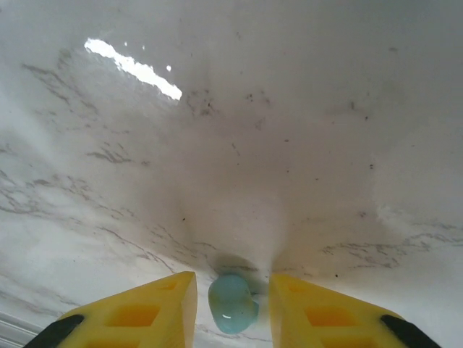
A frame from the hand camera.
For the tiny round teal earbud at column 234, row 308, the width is 1.4 centimetres.
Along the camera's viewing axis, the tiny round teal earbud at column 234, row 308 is 8.9 centimetres out.
